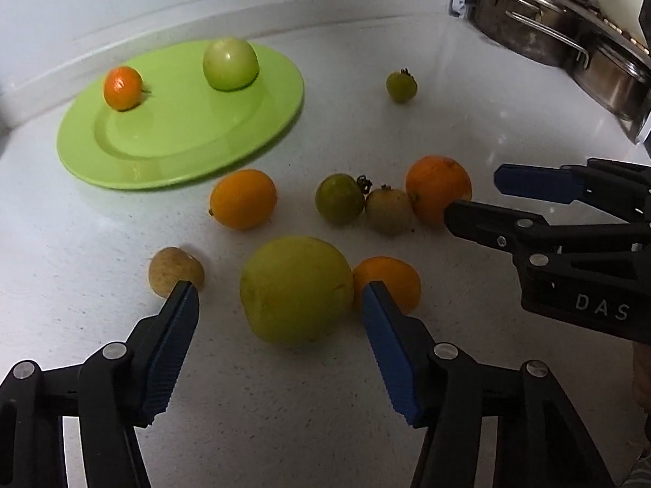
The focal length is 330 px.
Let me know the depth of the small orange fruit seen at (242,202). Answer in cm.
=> 17.6 cm
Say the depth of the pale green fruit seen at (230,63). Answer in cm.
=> 25.9 cm
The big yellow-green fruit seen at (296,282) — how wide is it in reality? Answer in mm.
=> 47 mm
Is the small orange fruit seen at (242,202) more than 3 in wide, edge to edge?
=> Nope
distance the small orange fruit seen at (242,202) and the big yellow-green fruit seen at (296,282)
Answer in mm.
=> 65 mm
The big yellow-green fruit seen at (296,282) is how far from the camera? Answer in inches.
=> 4.9 in
